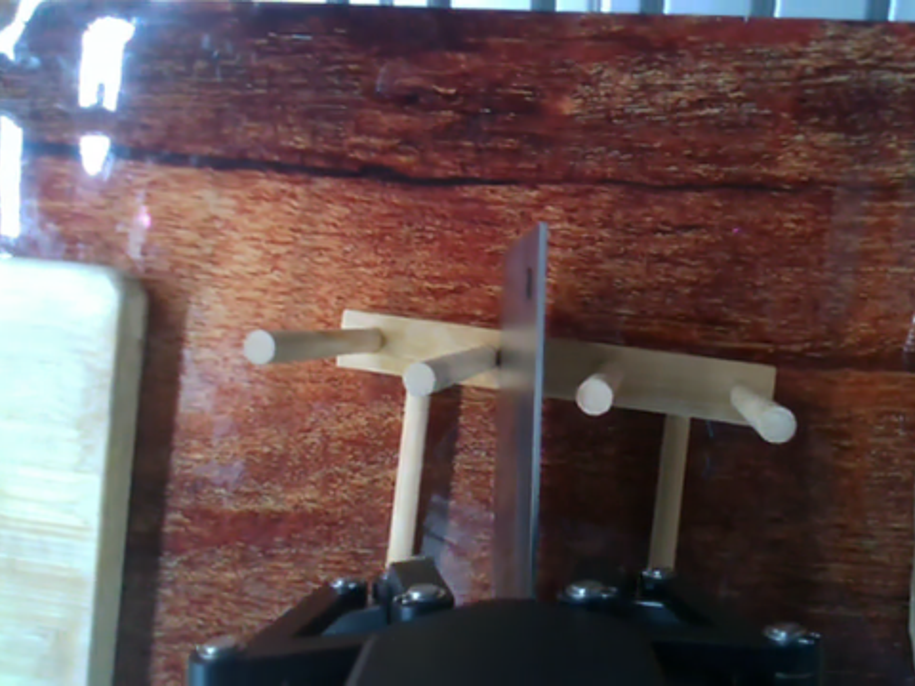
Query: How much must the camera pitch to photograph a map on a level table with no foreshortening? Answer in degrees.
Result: 11°.
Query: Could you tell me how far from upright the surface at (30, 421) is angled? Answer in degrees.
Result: 90°.
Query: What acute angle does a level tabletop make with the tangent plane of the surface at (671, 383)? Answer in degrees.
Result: 5°.
